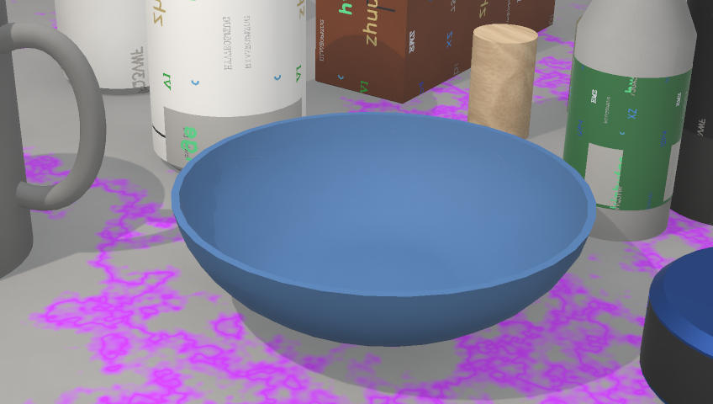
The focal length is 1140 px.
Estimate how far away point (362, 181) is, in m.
0.497
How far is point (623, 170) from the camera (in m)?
0.477
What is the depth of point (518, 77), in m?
0.571
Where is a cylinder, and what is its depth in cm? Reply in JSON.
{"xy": [503, 77], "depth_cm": 57.0}
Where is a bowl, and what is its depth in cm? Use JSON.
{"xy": [382, 224], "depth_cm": 48.8}
